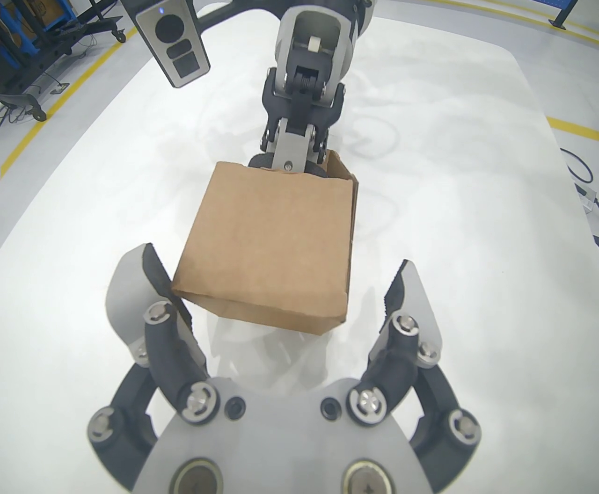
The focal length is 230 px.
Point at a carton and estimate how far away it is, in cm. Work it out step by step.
Position in the image: (271, 234)
Edge pixels: (194, 222), (351, 249)
Apparent size = √((351 − 194)² + (249 − 222)²) = 159 px
True size ≈ 7.8 cm
Distance = focal length × true size / apparent size = 230 × 7.8 / 159 = 11.3 cm
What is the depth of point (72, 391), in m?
0.149
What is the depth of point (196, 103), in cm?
27.9
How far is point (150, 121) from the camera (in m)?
0.266
